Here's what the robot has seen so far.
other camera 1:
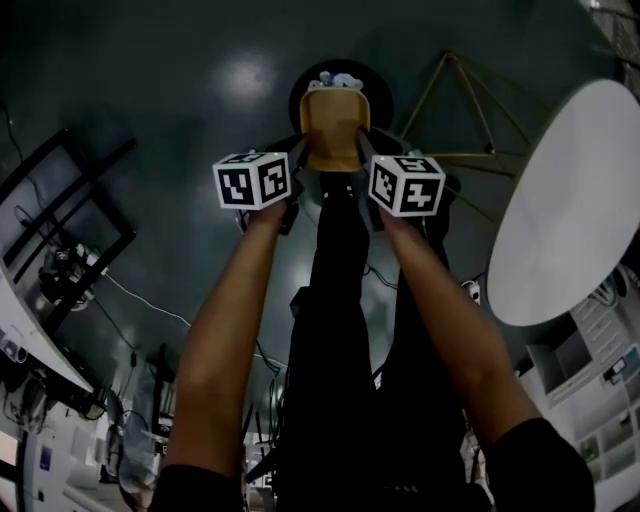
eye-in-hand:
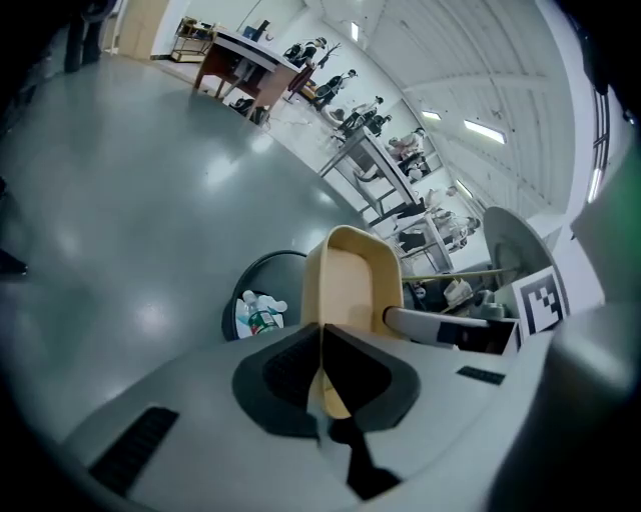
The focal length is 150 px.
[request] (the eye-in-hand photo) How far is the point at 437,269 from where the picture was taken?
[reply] 166.2 centimetres
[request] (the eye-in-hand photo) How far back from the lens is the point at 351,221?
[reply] 109.5 centimetres
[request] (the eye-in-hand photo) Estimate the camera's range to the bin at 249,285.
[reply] 44.3 centimetres
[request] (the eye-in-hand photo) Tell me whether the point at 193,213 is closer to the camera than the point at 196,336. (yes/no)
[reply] No
